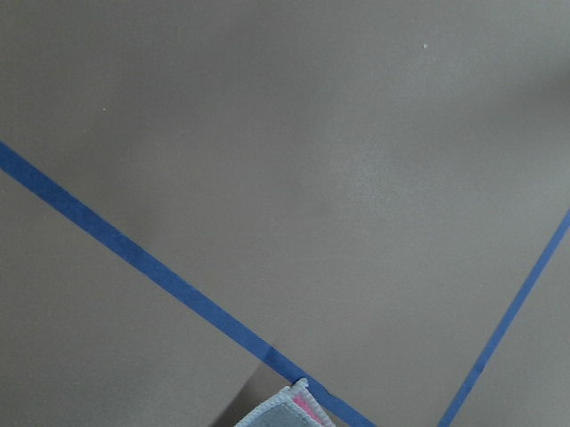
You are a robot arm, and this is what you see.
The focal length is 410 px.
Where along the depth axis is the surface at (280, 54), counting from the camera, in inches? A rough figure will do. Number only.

9

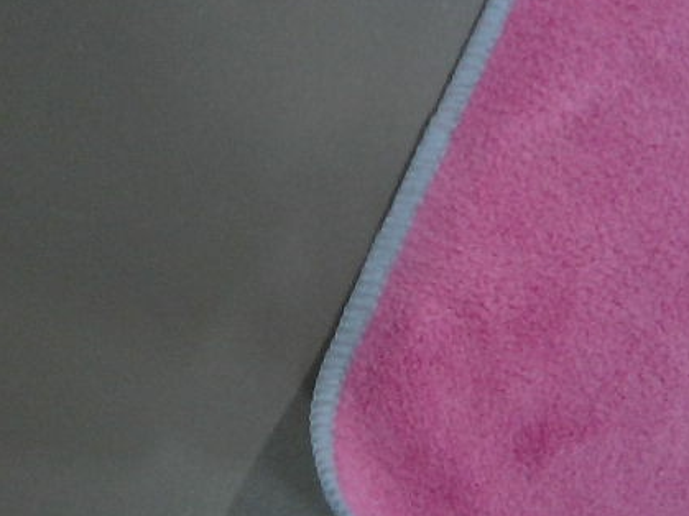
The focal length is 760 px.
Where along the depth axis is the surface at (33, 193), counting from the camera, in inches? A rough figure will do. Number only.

7

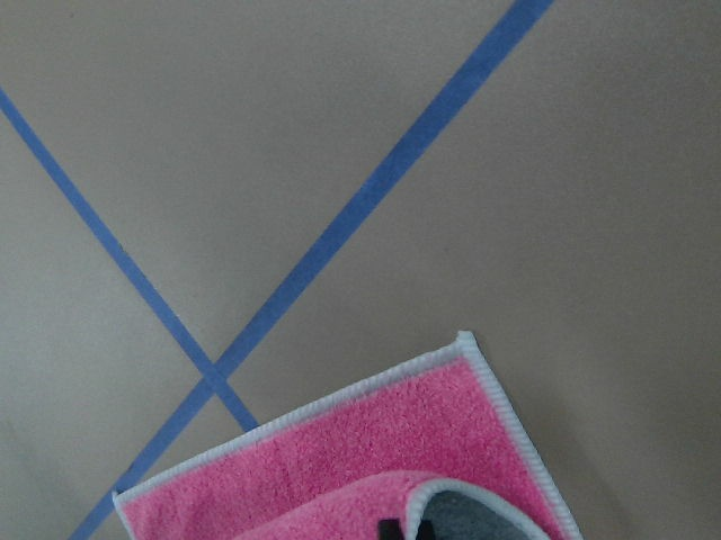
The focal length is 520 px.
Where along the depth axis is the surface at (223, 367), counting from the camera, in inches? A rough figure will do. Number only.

10

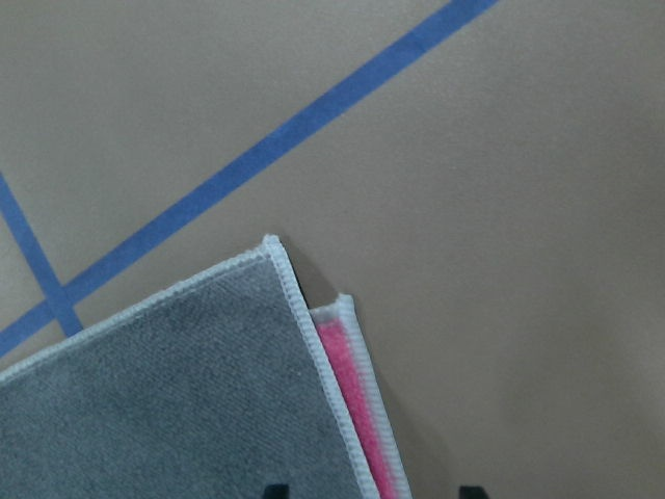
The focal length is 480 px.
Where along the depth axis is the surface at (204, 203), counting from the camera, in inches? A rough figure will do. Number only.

8

